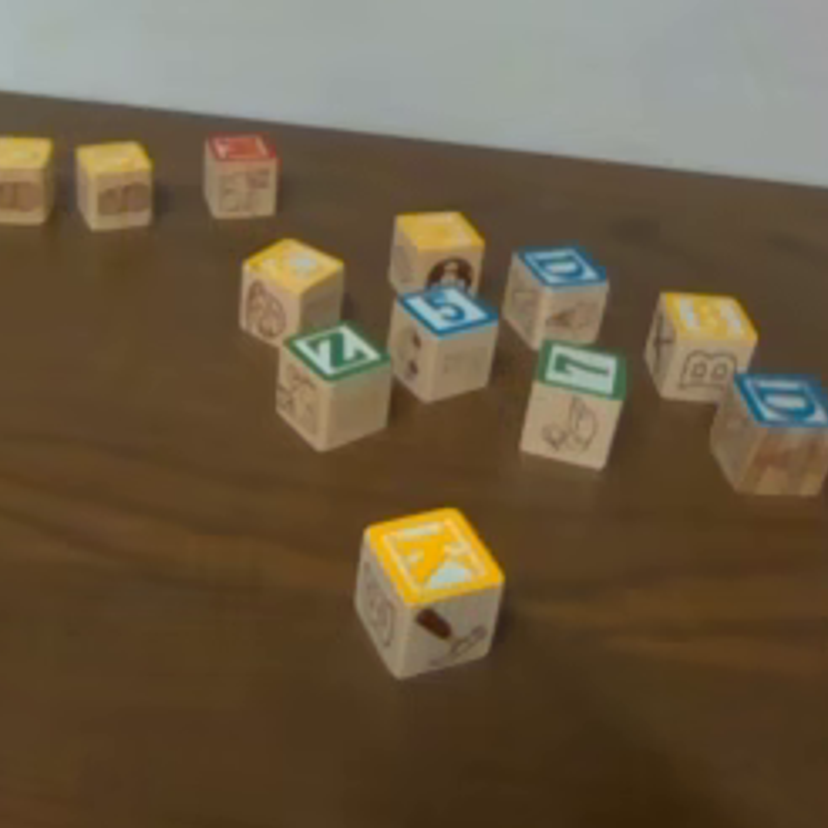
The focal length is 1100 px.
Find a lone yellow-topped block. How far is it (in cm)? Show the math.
Pixel: (425, 590)
Edge pixels: (409, 517), (450, 666)
Apparent size = √((450 - 409)² + (666 - 517)²) = 155 px
Real size ≈ 4.2 cm
Depth = focal length · real size / apparent size = 1100 · 4.2 / 155 = 29.8 cm
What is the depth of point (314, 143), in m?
0.61
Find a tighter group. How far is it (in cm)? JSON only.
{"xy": [560, 297], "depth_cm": 43.0}
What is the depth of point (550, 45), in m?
0.59
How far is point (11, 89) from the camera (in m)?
0.65
